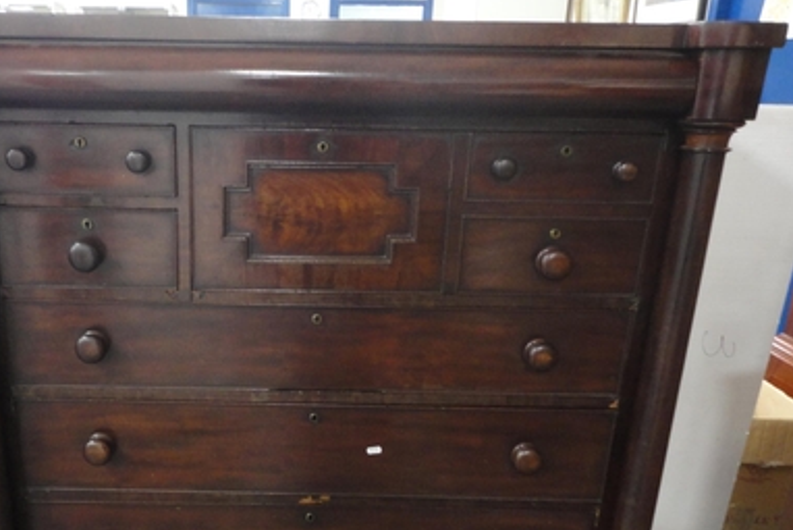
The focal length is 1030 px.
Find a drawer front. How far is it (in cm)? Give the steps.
Pixel: (316, 346)
Edge pixels: (11, 346), (621, 352)
Size in the image = sqrt((621 - 11)^2 + (352 - 346)^2) = 610 px
True size ≈ 99.6 cm
Depth = focal length * true size / size in the image = 1030 * 99.6 / 610 = 168.2 cm
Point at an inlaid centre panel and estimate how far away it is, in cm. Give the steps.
Pixel: (320, 208)
Edge pixels: (196, 208), (445, 210)
Size in the image = sqrt((445 - 196)^2 + (210 - 208)^2) = 249 px
True size ≈ 38.8 cm
Depth = focal length * true size / size in the image = 1030 * 38.8 / 249 = 160.5 cm
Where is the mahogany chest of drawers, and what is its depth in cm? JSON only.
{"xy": [320, 327], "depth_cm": 167.6}
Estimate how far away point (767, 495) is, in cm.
244.9
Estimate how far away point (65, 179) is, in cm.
160.1
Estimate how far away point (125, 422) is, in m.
1.74
